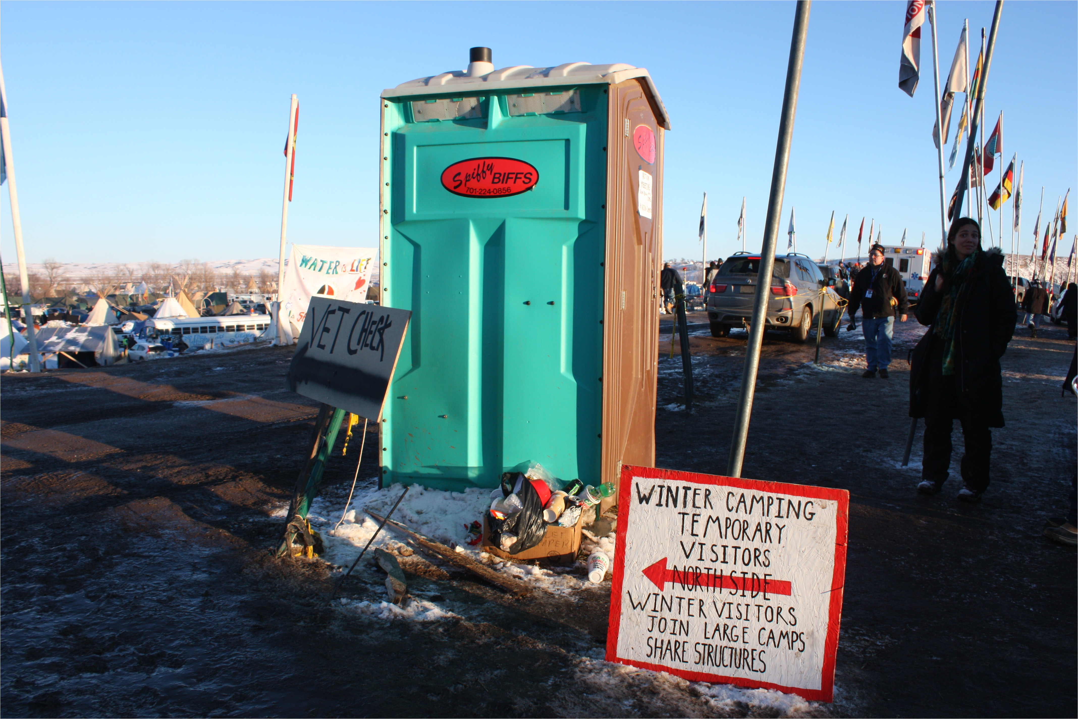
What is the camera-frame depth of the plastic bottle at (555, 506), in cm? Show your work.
Edges: (564, 491), (547, 522)
Actual size across the view: about 19.7 cm
Size in pixels = sqrt((564 - 547)^2 + (522 - 491)^2) = 35 px
Focal length: about 660 px
Distance from the camera = focal length * actual size / size in pixels = 660 * 19.7 / 35 = 371.5 cm
